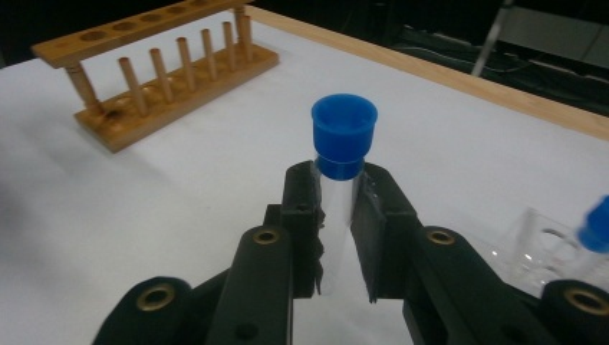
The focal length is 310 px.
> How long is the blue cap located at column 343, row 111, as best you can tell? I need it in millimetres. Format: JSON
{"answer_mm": 21}
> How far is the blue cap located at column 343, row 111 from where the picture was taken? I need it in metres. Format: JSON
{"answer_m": 0.08}
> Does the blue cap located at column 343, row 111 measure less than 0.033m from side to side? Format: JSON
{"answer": true}
